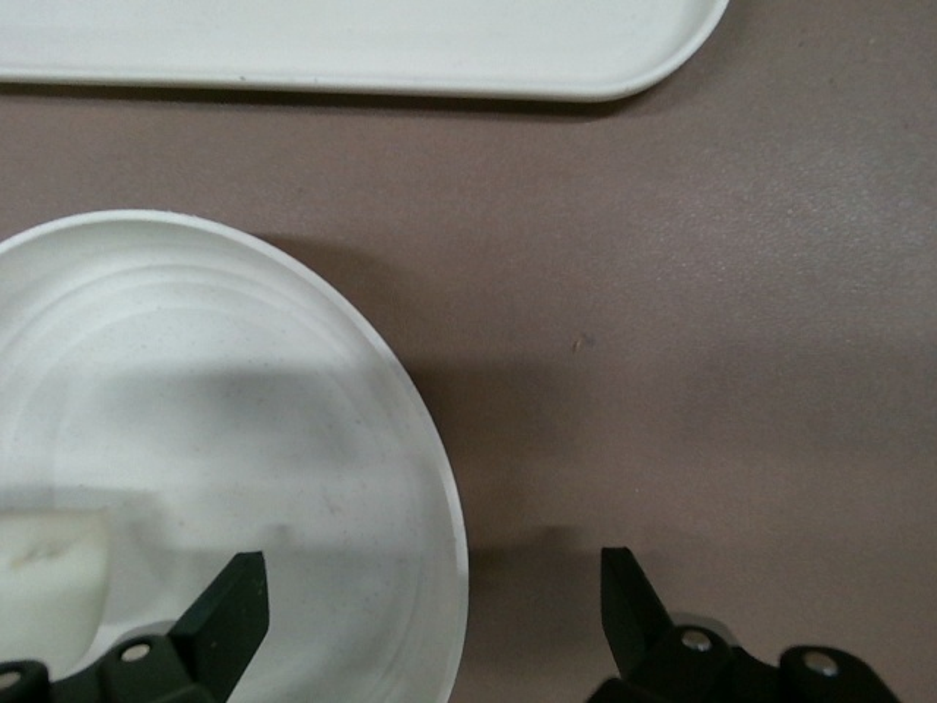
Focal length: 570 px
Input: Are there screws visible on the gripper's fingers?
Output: Yes, on both fingers.
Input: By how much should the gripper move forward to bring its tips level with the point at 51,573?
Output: The point at 51,573 is 2.1cm ahead.
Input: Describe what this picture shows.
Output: A black two-fingered gripper is over a brownish surface with a round white plate holding a pale object, and part of a white tray with a rounded corner is at the top.
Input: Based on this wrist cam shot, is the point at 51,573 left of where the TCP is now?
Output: Yep.
